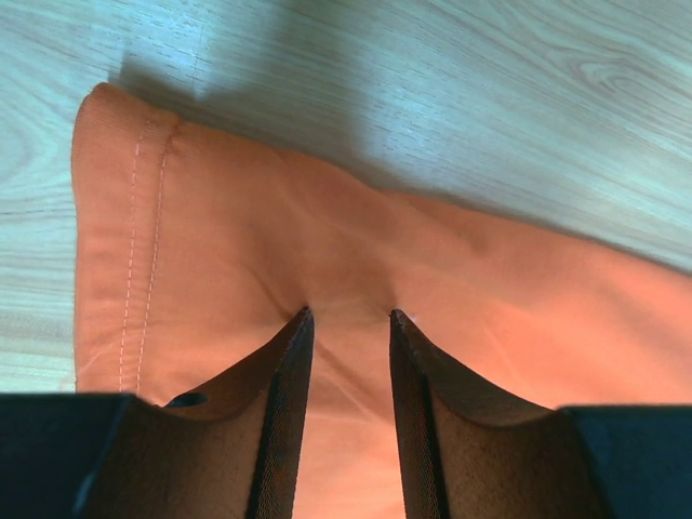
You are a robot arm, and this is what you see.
Where does the puckered orange cloth at (x=214, y=233) sit laterally compared with the fingertips?
Answer: Should be 3.9 centimetres left.
Tell me the distance from the viewpoint to the puckered orange cloth at (x=214, y=233).
Answer: Roughly 12.2 centimetres.
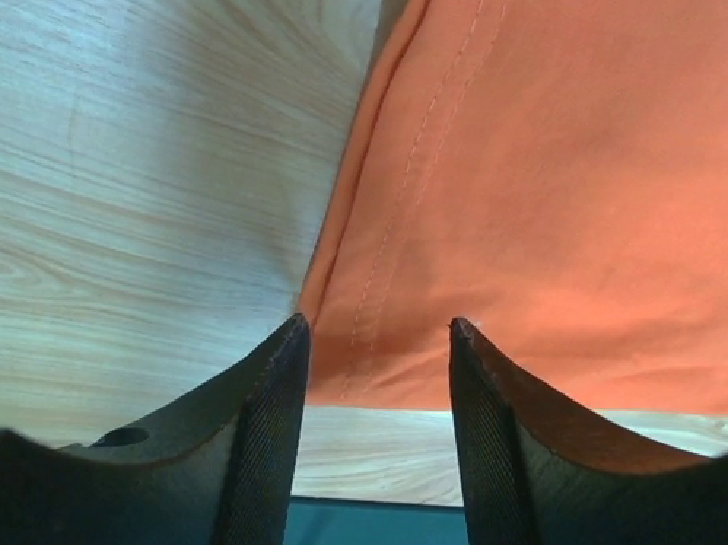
Where does the orange cloth at (x=591, y=163) sit laterally compared with the fingertips?
Answer: Should be 5.5 centimetres right.
Tell me the distance from the viewpoint to the orange cloth at (x=591, y=163).
Answer: Roughly 14.8 centimetres.
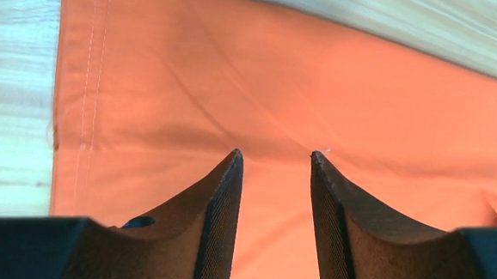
Where does the orange cloth at (x=181, y=70) sit laterally compared with the fingertips?
Answer: Should be 5.7 centimetres left.
Tell me the distance from the viewpoint to the orange cloth at (x=181, y=70).
Answer: Roughly 19.9 centimetres.
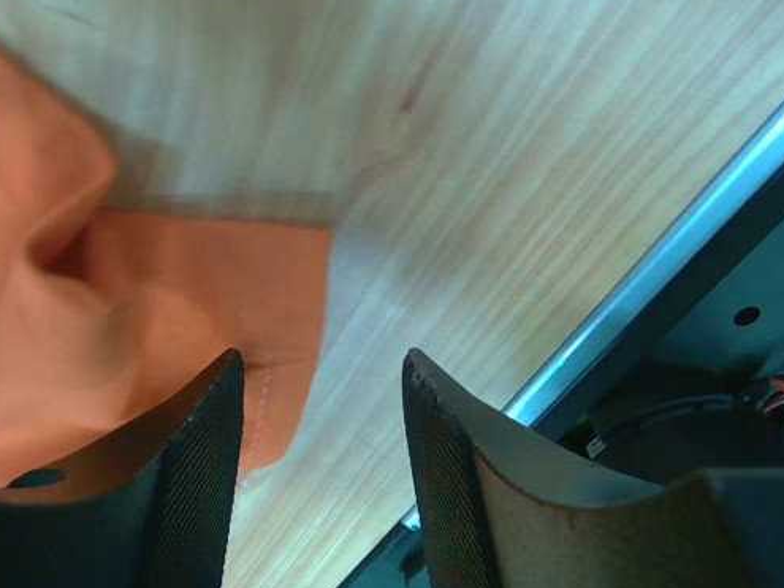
Where does the orange cloth at (x=10, y=319) sit laterally compared with the fingertips?
Answer: Should be 7.5 centimetres left.
Tell me the distance from the viewpoint to the orange cloth at (x=10, y=319).
Answer: Roughly 14.5 centimetres.
